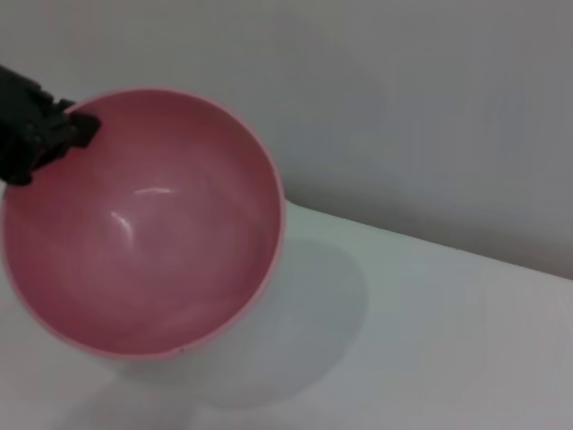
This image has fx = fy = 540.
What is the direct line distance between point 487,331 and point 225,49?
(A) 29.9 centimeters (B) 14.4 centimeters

A

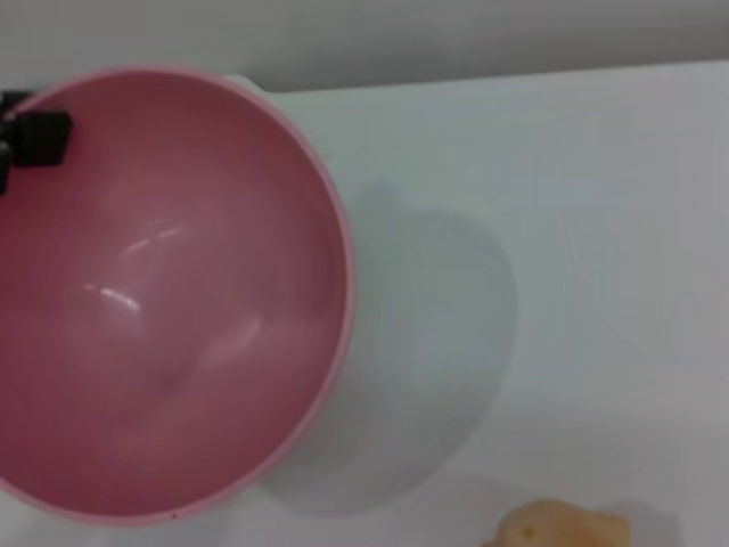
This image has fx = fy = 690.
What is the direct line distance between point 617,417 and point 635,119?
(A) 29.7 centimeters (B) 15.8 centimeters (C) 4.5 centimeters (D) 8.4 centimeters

B

